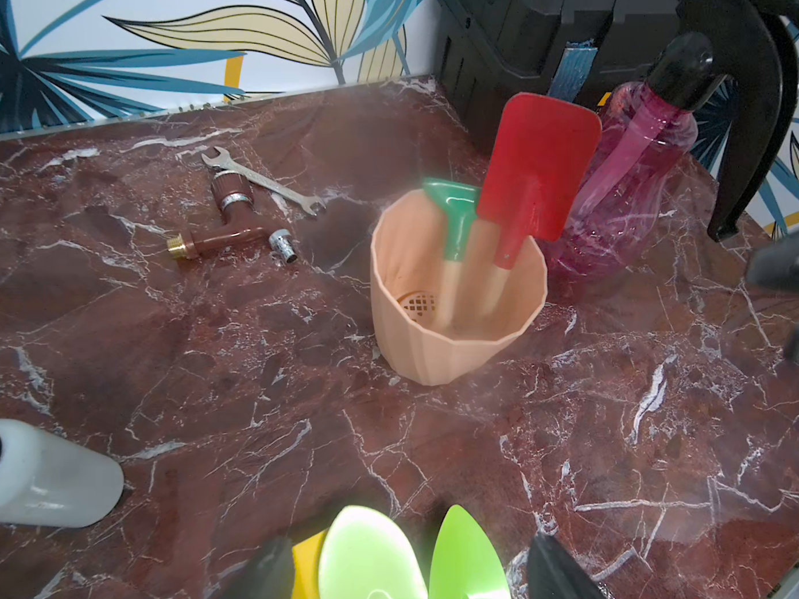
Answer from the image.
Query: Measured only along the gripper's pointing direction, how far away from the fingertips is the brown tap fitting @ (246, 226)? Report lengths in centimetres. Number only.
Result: 33.1
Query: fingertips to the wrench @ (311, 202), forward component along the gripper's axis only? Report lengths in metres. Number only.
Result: 0.393
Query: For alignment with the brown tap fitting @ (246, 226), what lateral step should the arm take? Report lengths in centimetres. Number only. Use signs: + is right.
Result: -16.3
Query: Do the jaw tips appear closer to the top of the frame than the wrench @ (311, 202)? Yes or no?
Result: no
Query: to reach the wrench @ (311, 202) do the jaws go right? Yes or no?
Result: no
